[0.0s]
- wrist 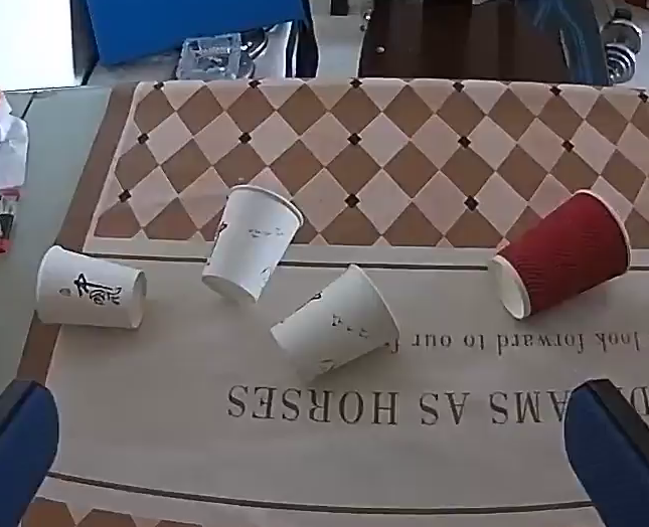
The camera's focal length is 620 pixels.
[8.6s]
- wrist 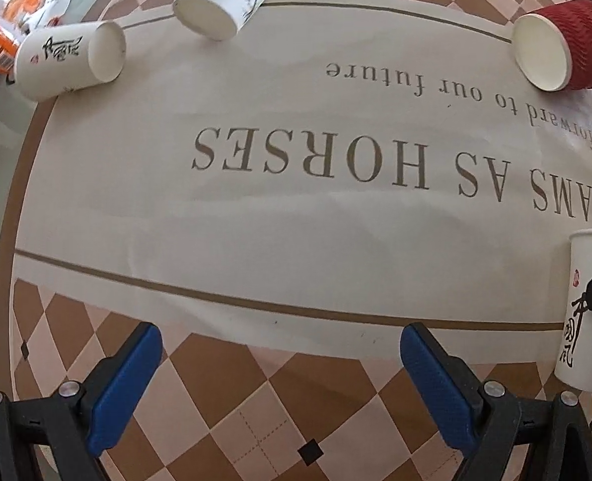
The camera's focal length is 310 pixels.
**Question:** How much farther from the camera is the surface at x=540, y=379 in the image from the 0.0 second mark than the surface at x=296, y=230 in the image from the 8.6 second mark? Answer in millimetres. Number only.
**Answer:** 343

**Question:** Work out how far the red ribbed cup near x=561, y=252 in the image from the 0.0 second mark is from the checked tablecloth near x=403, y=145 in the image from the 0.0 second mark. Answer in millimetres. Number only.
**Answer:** 226

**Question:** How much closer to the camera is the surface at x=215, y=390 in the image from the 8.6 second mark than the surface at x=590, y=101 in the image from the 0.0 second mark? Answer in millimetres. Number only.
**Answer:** 524

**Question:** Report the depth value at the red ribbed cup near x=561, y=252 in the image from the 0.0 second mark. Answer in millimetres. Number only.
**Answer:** 493

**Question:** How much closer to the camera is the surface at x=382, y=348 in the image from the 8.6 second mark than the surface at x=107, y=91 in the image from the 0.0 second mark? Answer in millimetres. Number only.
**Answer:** 570

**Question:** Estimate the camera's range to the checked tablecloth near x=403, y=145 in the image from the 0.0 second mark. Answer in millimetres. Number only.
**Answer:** 649

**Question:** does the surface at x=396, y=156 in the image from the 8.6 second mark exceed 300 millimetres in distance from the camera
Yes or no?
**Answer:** No.

